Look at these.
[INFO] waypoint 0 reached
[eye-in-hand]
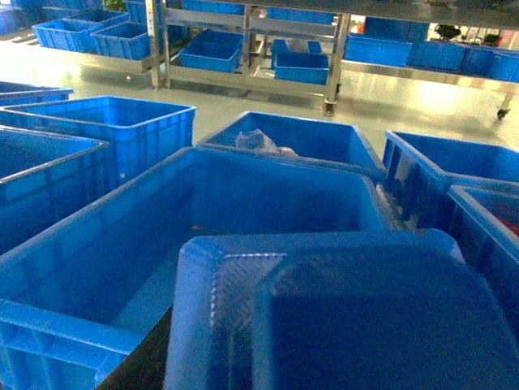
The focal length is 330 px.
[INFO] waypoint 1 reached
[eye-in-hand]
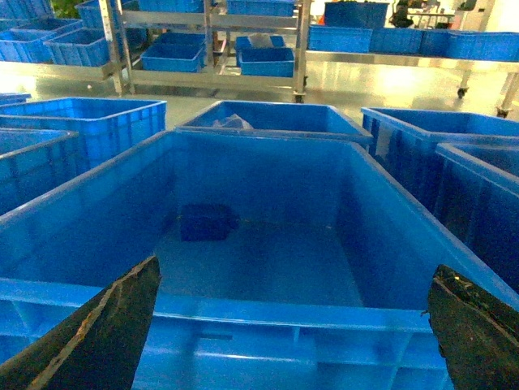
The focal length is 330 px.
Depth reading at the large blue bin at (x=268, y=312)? about 15.5 cm
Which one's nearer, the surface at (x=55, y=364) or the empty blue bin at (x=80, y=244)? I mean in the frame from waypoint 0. the surface at (x=55, y=364)
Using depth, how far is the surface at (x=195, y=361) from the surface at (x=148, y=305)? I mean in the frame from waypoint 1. about 8.6 cm
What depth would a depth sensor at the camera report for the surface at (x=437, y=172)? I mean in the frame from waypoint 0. about 57.7 cm
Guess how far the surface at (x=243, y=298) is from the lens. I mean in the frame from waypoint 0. about 9.8 cm
